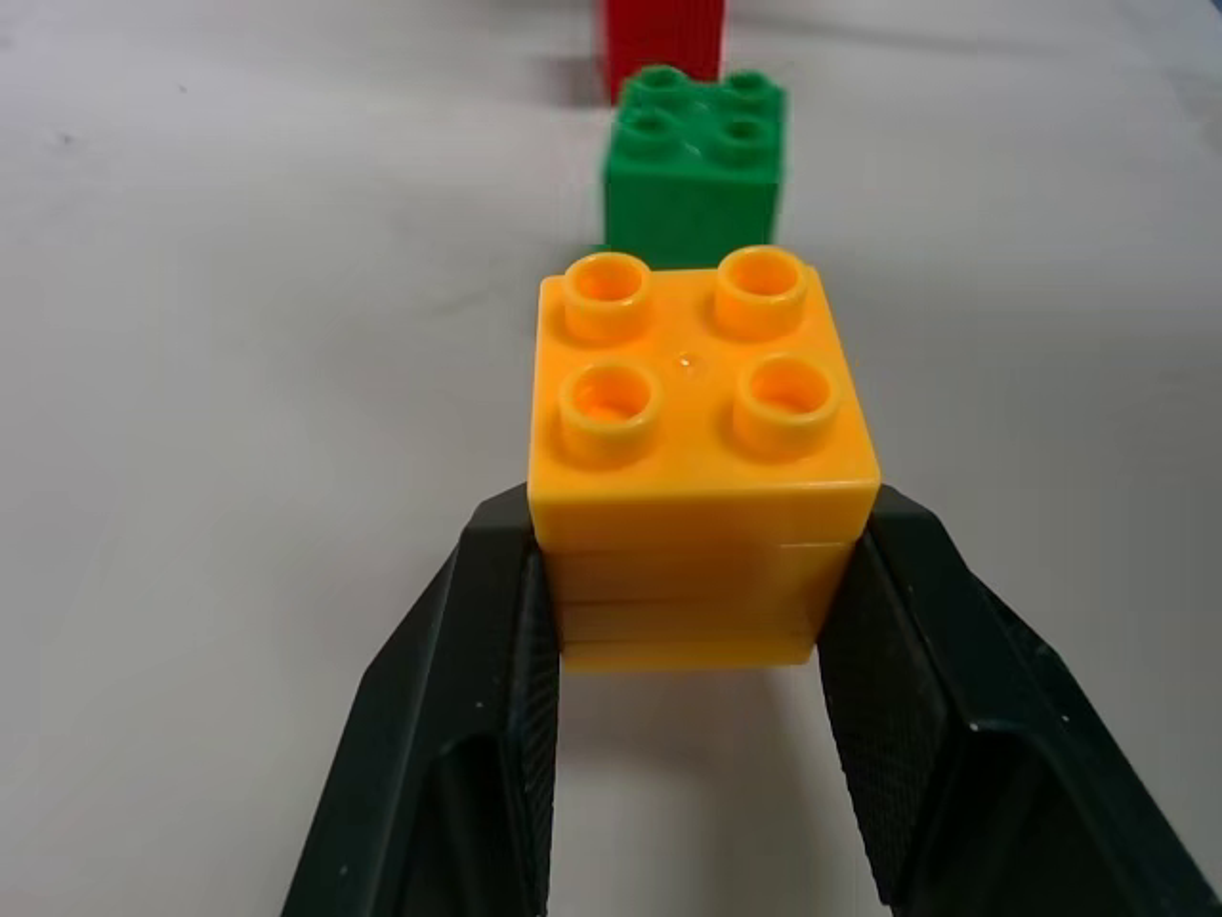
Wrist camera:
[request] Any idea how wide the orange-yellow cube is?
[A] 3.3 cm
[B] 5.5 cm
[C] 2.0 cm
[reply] A
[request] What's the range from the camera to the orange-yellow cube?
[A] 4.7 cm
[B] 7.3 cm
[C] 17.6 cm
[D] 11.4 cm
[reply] B
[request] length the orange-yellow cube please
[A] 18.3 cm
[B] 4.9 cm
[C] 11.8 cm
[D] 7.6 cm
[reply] B
